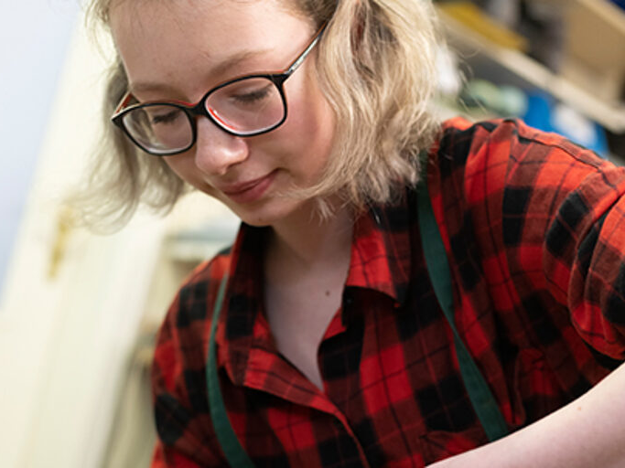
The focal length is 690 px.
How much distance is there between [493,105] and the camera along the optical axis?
6.88ft

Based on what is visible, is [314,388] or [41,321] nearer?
[314,388]

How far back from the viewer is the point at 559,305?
2.30 feet

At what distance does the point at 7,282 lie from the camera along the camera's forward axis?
1.79 metres

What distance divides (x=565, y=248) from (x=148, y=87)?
1.42 feet

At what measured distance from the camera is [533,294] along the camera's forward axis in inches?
28.1

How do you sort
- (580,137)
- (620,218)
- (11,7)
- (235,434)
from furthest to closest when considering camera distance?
(580,137), (11,7), (235,434), (620,218)

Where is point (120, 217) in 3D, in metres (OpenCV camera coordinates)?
(-0.27, -0.02, 0.97)

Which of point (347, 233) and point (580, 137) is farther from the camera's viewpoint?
point (580, 137)

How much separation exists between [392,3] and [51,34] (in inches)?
53.2

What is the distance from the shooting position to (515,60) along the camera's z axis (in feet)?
7.32

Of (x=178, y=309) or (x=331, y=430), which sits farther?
(x=178, y=309)

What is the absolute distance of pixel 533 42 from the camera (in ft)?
7.47

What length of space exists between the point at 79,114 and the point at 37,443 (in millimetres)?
889

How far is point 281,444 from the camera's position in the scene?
847 mm

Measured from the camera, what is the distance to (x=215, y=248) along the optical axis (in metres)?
1.87

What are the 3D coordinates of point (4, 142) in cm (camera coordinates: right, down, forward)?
(-79, -23, 177)

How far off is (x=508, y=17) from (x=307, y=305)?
152cm

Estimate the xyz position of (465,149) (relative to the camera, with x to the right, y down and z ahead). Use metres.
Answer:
(0.17, -0.09, 0.77)

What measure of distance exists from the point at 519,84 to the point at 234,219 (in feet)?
3.58

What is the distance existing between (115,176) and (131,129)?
16 centimetres

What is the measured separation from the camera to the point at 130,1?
701mm

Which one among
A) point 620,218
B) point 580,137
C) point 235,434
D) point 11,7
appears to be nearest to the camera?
point 620,218
